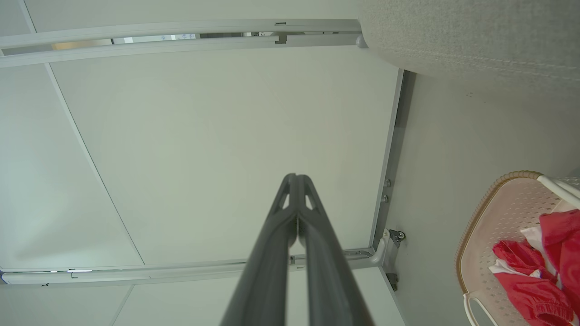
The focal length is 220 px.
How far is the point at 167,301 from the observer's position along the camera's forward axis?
943 mm

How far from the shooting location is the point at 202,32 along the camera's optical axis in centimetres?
68.1

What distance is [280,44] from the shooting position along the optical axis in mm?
710

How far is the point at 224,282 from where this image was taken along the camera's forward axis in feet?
3.296

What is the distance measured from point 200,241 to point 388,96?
1028 mm

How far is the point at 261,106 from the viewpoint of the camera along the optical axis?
31.24 inches

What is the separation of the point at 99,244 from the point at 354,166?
4.068 feet

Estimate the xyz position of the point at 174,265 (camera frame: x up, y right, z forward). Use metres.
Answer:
(-0.517, -0.582, 1.110)

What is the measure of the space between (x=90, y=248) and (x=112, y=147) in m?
0.595

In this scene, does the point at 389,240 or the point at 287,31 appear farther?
the point at 389,240

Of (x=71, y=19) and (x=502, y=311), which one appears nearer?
(x=502, y=311)

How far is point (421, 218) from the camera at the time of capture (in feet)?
2.662

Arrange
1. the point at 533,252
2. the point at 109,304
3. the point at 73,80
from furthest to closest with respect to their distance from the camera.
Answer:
the point at 109,304 → the point at 73,80 → the point at 533,252

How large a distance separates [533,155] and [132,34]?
3.512 ft

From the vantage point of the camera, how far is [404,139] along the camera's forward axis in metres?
0.883

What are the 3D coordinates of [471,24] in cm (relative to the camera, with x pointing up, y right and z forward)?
(11.7, 15.2, 17.8)

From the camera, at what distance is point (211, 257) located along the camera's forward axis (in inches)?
43.63

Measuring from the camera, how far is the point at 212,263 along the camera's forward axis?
3.626ft

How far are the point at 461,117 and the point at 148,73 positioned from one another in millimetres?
962

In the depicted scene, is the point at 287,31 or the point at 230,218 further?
the point at 230,218

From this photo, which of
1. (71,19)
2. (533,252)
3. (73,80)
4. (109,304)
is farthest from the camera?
(109,304)

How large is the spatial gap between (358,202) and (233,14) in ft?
2.843

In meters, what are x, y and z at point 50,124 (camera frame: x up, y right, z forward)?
(0.141, -0.874, 0.772)
